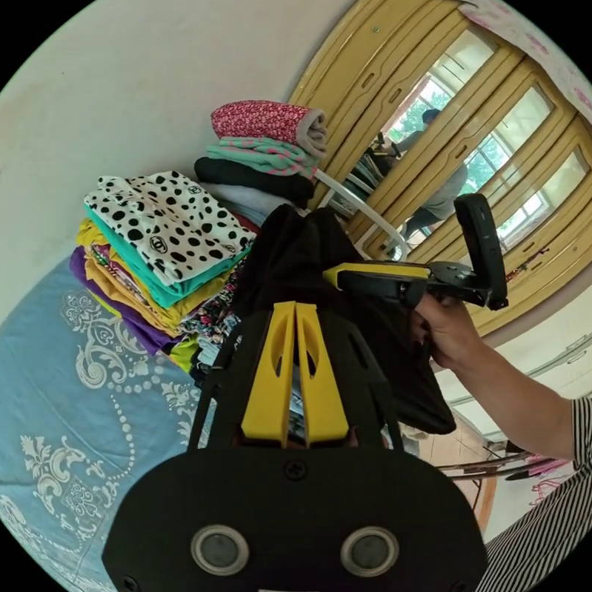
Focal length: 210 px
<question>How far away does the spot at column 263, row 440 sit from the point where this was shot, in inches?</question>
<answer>Depth: 2.3 in.</answer>
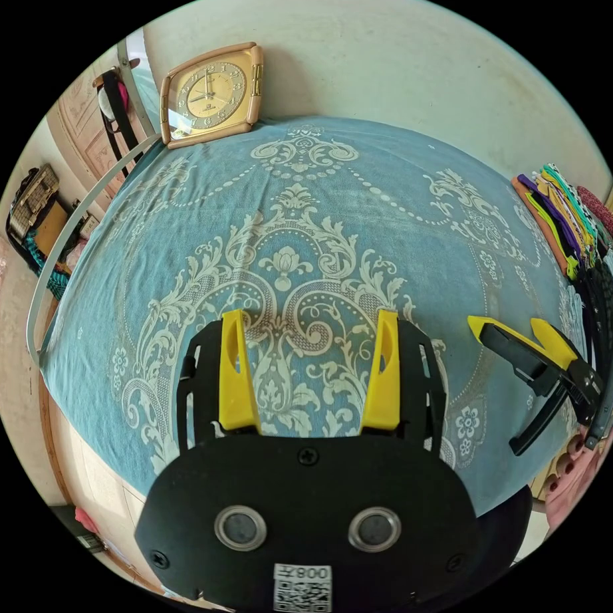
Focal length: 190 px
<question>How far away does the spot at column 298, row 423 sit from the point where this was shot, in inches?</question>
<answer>Depth: 4.8 in.</answer>
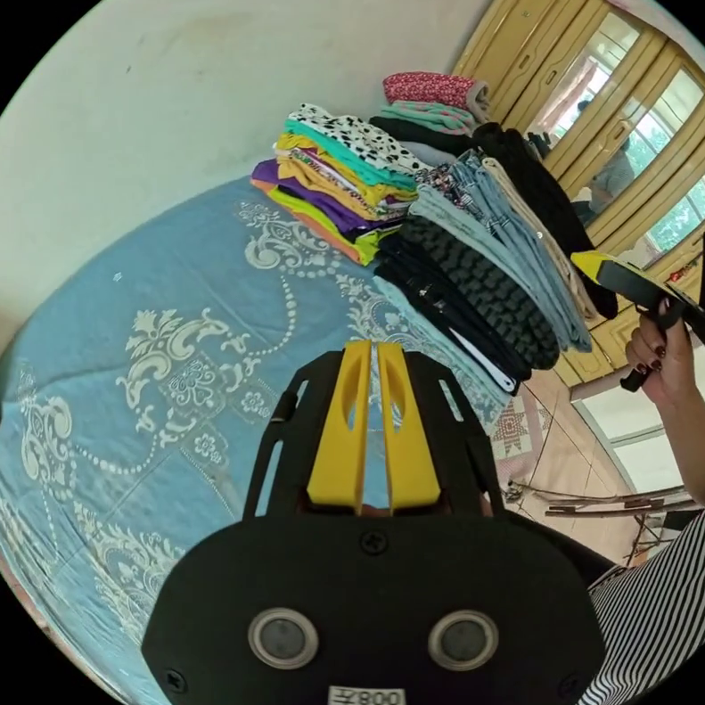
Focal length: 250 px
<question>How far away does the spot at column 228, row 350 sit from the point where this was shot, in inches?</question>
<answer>Depth: 14.0 in.</answer>
